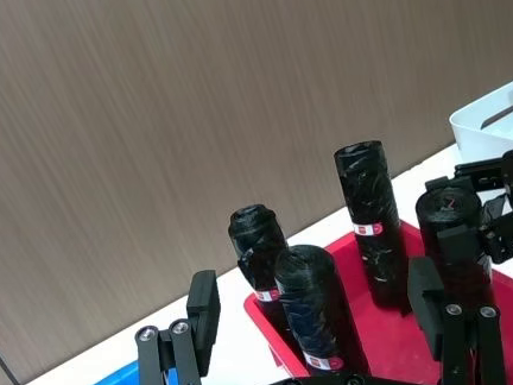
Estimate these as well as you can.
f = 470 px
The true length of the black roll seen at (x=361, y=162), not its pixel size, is 16 centimetres.
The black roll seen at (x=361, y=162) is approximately 4 centimetres in width.
